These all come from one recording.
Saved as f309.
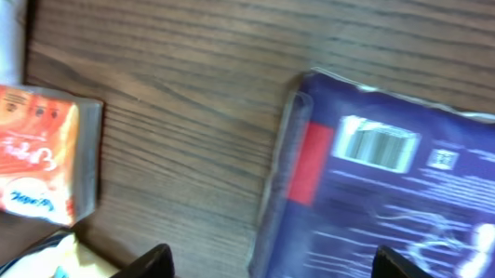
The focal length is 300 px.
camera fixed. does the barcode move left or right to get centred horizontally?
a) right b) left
b)
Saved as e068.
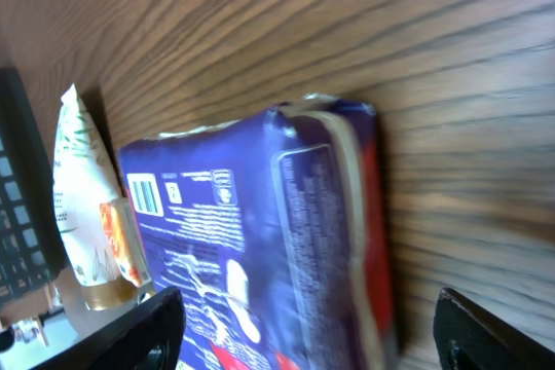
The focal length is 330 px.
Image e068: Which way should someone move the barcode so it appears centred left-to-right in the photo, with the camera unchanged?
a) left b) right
b)
